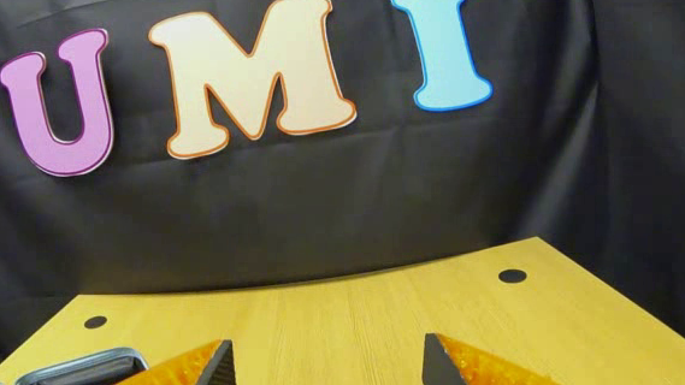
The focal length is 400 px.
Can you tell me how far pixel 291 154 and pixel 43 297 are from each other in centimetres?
77.9

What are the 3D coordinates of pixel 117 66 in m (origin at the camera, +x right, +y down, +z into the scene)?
(-0.455, -0.287, 0.648)

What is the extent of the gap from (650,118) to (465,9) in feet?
1.859

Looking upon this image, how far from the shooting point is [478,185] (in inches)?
31.89

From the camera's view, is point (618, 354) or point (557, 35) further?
point (557, 35)

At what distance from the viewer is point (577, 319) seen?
1.674ft

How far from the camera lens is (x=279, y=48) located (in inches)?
27.45

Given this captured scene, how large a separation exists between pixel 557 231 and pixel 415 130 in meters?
0.516

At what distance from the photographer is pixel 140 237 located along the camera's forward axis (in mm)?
735

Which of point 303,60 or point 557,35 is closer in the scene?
point 303,60

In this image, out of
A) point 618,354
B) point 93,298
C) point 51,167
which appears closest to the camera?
point 618,354

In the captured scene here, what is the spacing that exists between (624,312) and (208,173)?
81.1 cm

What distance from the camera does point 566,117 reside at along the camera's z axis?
83.5 cm

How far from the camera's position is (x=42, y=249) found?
713mm

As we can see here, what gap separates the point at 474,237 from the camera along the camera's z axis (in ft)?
2.743

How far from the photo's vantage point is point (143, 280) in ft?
2.520

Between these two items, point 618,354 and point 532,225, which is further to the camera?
point 532,225

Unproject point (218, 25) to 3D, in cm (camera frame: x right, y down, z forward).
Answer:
(-24.4, -37.4, 67.1)

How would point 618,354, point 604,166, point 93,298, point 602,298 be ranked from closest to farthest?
point 618,354
point 602,298
point 93,298
point 604,166

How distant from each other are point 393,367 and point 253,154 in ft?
1.620

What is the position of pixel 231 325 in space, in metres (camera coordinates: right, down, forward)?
(-0.200, 0.280, 0.652)

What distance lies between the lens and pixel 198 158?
0.708 metres

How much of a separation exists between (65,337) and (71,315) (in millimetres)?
102
